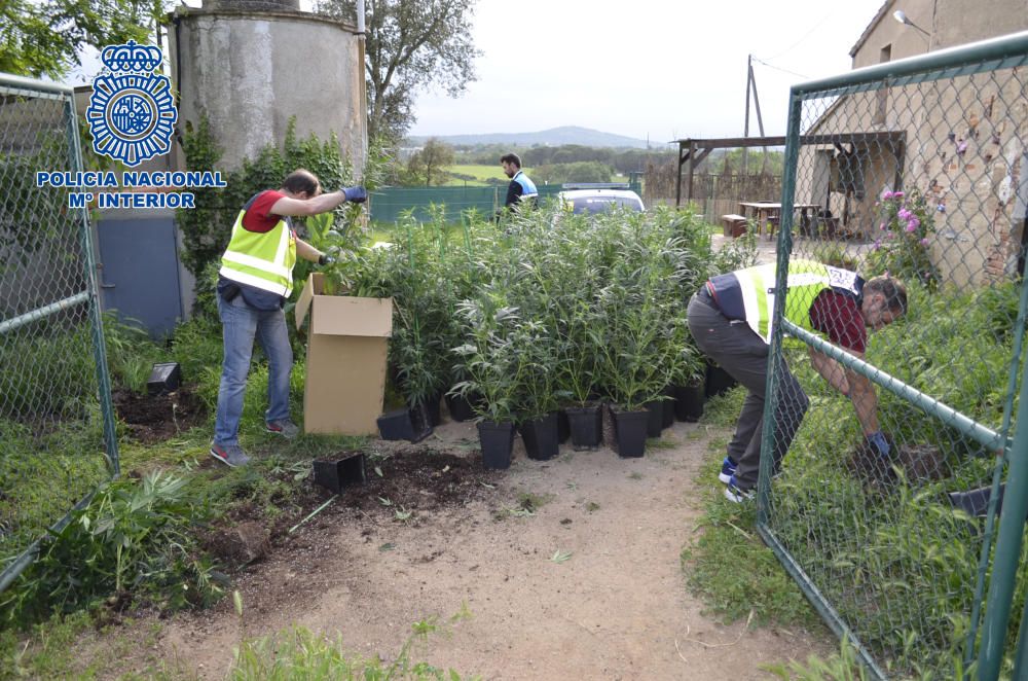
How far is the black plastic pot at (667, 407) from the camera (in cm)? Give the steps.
Edges: (668, 385), (668, 427)
Physical size ≈ 29.6 cm
Apparent size = 427 − 385 = 42 px
Focal length ≈ 760 px
Depth = focal length × physical size ÷ apparent size = 760 × 29.6 ÷ 42 = 535.6 cm
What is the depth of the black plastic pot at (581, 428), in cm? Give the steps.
Edges: (589, 403), (589, 449)
Physical size ≈ 29.4 cm
Apparent size = 449 − 403 = 46 px
Depth = focal length × physical size ÷ apparent size = 760 × 29.4 ÷ 46 = 485.7 cm
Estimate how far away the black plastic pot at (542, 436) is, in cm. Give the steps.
Edges: (540, 415), (540, 461)
Physical size ≈ 28.9 cm
Apparent size = 461 − 415 = 46 px
Depth = focal length × physical size ÷ apparent size = 760 × 28.9 ÷ 46 = 477.5 cm
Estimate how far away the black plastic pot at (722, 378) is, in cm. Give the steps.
Edges: (708, 362), (708, 398)
Physical size ≈ 27.6 cm
Apparent size = 398 − 362 = 36 px
Depth = focal length × physical size ÷ apparent size = 760 × 27.6 ÷ 36 = 582.7 cm
